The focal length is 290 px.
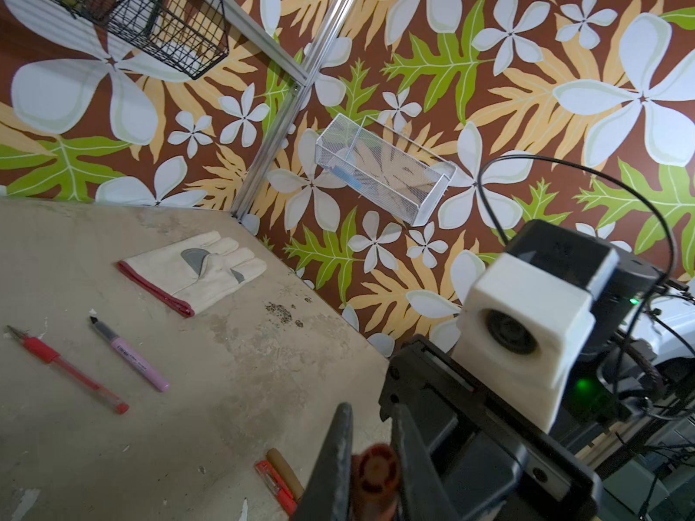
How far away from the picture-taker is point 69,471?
0.260m

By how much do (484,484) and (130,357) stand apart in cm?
38.4

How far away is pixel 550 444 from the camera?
0.122 meters

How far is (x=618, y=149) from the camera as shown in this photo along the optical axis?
51.5cm

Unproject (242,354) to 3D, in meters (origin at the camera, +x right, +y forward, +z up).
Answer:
(-0.156, 0.455, -0.132)

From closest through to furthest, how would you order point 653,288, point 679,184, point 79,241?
point 653,288 → point 79,241 → point 679,184

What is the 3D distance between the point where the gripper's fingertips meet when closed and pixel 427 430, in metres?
0.045

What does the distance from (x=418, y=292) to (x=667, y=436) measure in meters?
0.528

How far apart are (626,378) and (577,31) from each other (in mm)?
637

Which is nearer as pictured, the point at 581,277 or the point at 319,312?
the point at 581,277

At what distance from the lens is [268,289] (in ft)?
2.057

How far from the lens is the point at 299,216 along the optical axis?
2.700 ft

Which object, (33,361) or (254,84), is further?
(254,84)

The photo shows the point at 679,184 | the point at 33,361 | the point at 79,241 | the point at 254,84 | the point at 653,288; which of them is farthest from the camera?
the point at 254,84

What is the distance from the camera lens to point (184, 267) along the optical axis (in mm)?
520

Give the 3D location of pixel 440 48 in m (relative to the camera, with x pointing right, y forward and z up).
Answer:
(0.208, 0.630, 0.442)

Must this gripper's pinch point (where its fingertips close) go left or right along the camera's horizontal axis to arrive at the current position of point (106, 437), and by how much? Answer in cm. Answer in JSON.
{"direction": "left", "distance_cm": 22.8}

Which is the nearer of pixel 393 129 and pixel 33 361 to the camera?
pixel 33 361

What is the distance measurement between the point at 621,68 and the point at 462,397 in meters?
0.709

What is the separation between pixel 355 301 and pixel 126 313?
19.05 inches

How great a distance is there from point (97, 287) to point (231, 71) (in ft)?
1.494

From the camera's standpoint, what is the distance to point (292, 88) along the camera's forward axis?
0.762 meters

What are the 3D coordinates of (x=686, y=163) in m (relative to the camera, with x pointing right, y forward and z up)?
(0.614, 0.477, 0.164)

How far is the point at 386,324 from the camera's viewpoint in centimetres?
74.5

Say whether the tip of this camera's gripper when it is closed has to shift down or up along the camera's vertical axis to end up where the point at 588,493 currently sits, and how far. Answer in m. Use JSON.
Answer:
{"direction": "down", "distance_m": 0.038}

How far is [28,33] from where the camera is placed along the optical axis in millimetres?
394

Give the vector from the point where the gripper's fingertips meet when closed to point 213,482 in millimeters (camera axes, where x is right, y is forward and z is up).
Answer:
(-139, 211, -157)
